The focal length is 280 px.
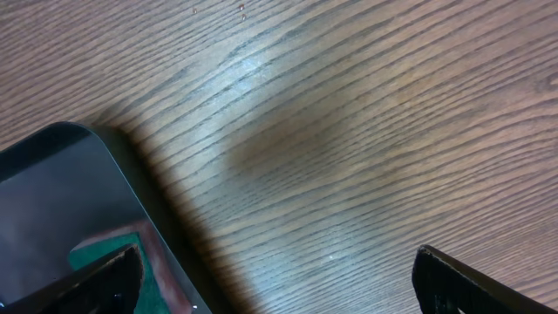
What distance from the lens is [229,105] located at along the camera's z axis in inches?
8.22

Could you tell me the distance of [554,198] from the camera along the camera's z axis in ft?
0.751

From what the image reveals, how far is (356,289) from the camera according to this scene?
0.801 ft

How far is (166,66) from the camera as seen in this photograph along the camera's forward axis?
20.2 cm

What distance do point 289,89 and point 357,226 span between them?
0.402 feet

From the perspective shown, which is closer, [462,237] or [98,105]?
[98,105]

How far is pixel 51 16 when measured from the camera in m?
0.194

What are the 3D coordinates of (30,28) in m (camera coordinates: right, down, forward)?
(-0.171, -0.089, 0.195)

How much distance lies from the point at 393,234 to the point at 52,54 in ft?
0.959

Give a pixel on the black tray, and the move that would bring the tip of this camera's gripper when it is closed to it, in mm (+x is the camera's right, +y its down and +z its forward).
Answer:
(52, 201), offset (-175, 0, 124)

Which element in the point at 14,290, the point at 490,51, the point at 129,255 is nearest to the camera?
the point at 129,255

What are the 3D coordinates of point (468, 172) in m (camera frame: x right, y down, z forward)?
(0.153, 0.013, 0.223)

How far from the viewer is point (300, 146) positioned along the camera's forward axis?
0.216 meters

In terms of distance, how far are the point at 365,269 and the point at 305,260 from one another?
52 millimetres

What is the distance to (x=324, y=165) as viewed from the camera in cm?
22.0

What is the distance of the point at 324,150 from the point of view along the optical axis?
0.217 meters

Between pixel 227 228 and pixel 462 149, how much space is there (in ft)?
0.642

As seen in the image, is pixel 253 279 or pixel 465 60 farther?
pixel 253 279
